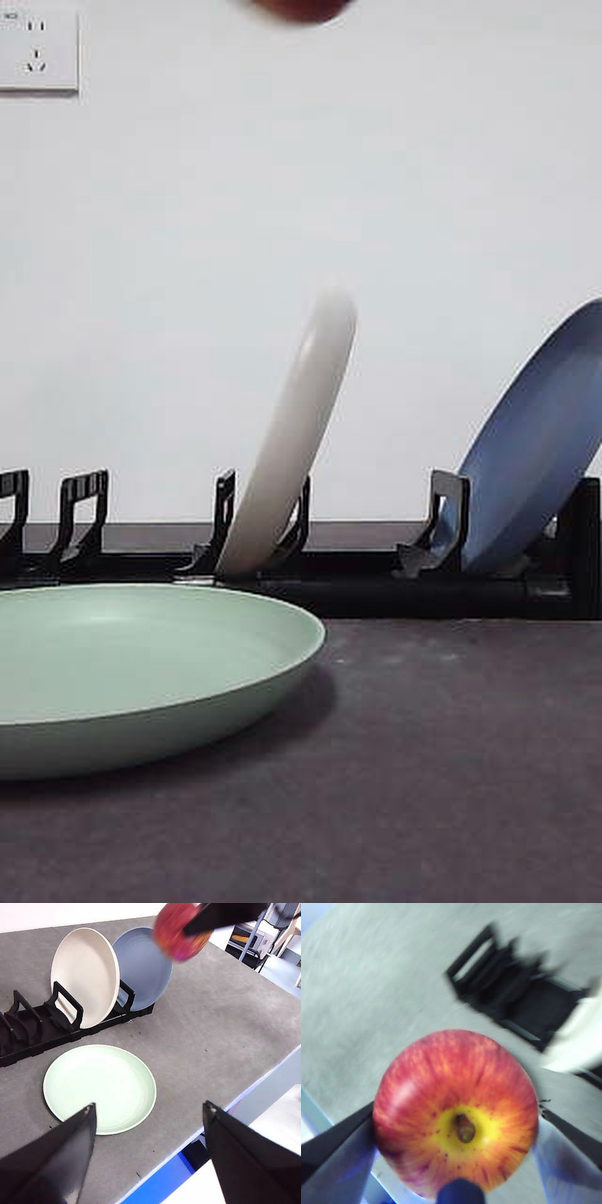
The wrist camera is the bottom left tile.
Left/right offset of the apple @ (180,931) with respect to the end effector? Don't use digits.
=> right three centimetres
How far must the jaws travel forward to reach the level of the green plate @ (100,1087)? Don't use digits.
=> thirty-six centimetres
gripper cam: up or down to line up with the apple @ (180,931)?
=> up
